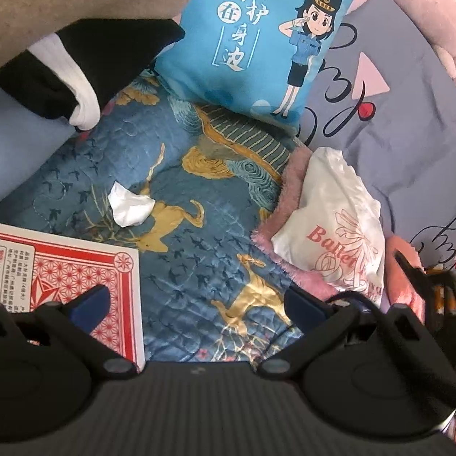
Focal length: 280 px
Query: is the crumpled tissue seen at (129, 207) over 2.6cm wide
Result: yes
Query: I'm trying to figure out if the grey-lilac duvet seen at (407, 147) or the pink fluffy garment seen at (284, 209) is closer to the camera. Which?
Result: It's the pink fluffy garment.
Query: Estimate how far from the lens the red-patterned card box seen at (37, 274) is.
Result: It's roughly 177mm from the lens.
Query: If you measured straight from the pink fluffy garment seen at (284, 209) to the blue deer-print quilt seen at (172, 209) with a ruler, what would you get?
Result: 136mm
